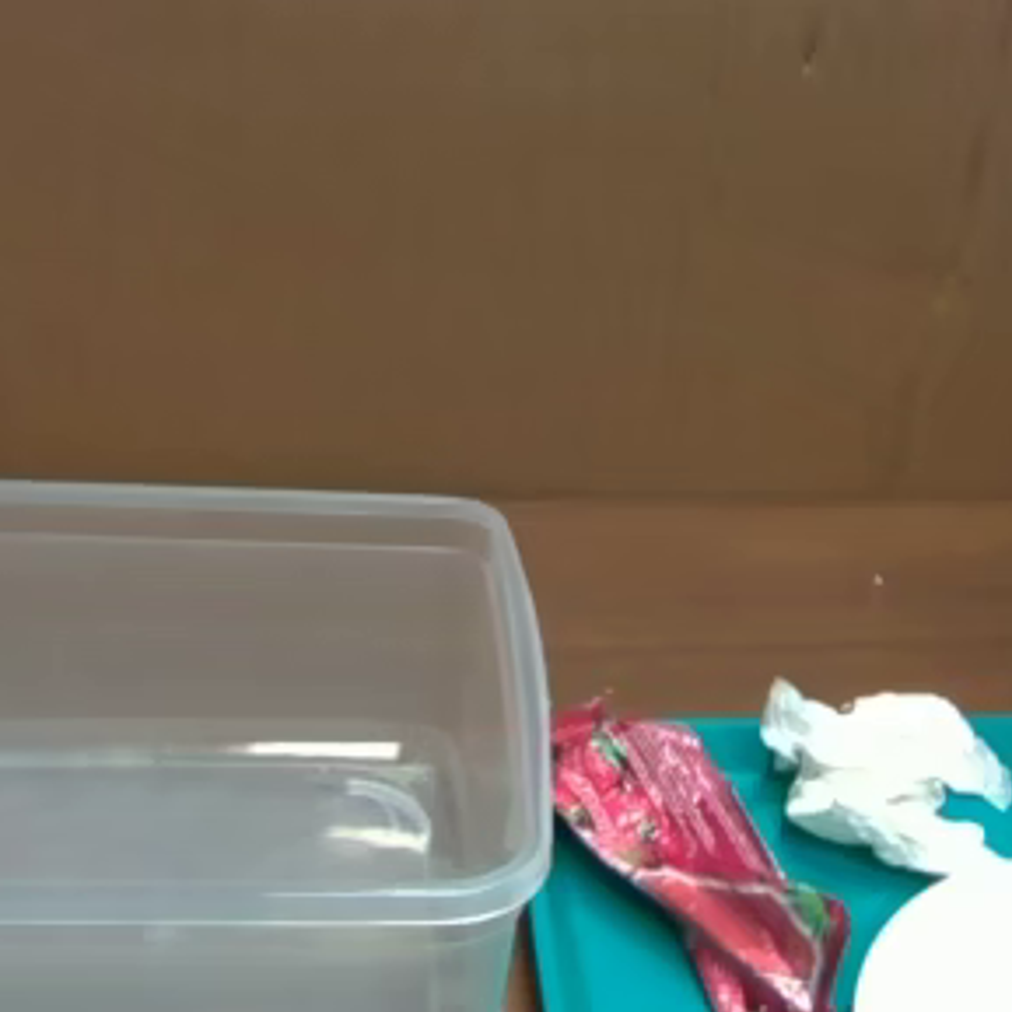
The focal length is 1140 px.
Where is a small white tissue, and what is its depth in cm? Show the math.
Pixel: (887, 751)
Edges: (769, 744), (1011, 804)
Apparent span = sqrt((1011 - 769)^2 + (804 - 744)^2) = 249 px
Real span ≈ 7.7 cm
Distance = focal length * real span / apparent span = 1140 * 7.7 / 249 = 35.3 cm
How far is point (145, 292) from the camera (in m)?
0.556
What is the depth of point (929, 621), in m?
0.532
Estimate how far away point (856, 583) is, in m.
0.561
